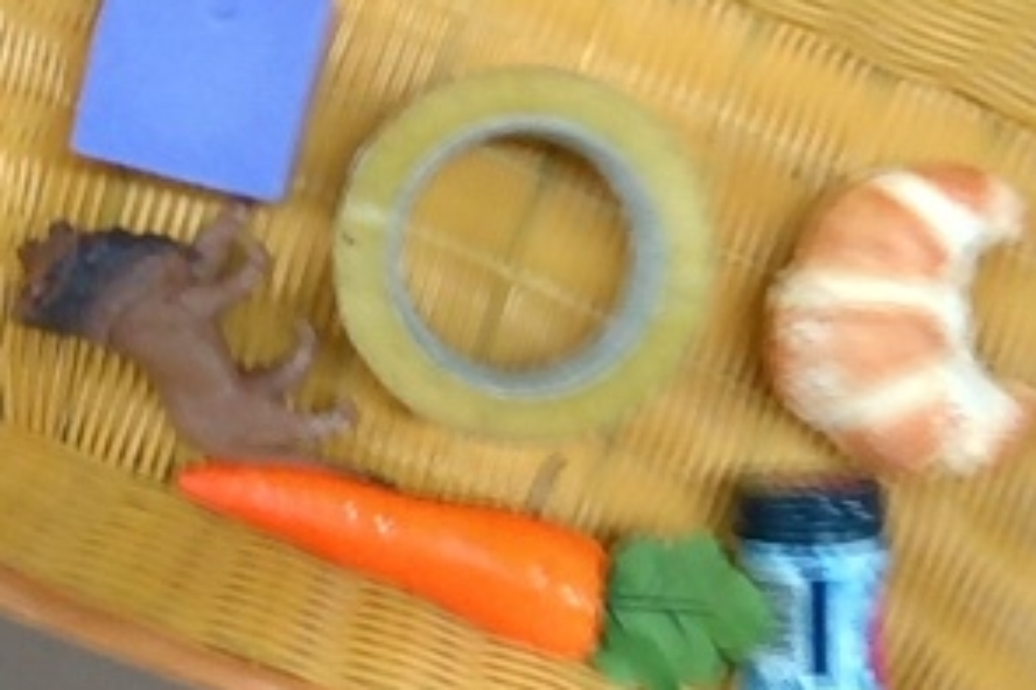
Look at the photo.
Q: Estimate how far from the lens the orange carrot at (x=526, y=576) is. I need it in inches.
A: 16.8in
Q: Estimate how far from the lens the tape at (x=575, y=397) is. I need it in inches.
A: 16.4in
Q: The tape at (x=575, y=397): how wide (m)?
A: 0.112m
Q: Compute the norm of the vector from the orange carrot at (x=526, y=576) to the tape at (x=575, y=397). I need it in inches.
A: 2.3in
